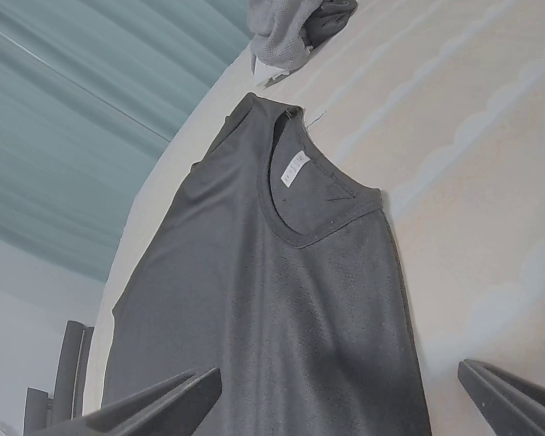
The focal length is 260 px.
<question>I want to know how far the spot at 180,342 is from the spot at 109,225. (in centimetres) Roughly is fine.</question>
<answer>about 229 cm</answer>
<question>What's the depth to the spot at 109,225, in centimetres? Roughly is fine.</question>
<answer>about 213 cm</answer>
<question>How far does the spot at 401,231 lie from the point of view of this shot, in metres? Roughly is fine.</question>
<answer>about 0.12 m</answer>
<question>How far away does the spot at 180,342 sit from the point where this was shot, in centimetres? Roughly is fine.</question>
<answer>about 25 cm</answer>
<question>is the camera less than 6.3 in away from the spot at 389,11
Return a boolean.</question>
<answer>false</answer>
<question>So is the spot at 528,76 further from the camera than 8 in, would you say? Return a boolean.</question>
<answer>false</answer>
